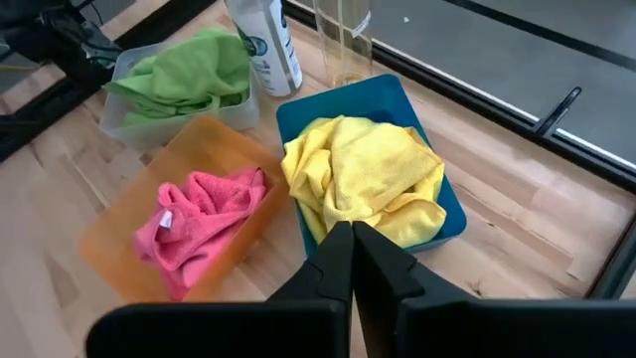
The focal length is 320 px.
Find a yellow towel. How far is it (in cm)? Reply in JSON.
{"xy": [363, 168], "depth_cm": 40.3}
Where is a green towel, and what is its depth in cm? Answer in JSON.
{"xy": [186, 81], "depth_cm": 49.6}
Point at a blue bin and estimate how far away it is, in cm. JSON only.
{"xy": [372, 98], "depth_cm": 50.7}
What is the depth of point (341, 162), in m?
0.398
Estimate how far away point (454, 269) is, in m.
0.409
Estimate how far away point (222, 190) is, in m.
0.451
